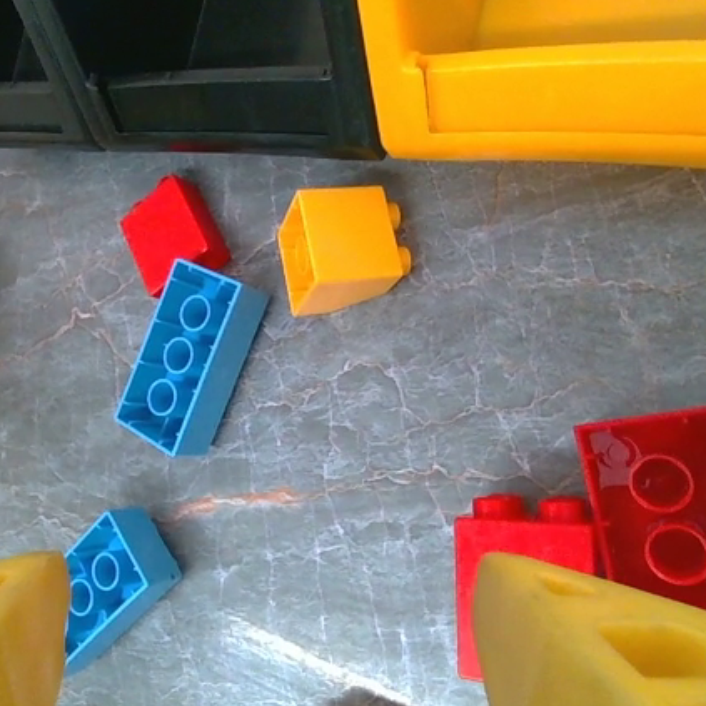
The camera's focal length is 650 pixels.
<question>Suppose the blue brick seen at x=121, y=566 was the goal and the gripper had been traveling to the right as the camera sees it. Has it stopped short or overshot?</question>
<answer>overshot</answer>
<question>Suppose the gripper grabbed at its current spot and missed the blue brick seen at x=121, y=566; from the camera's view, was the miss to the left or right of the blue brick seen at x=121, y=566?</question>
<answer>right</answer>
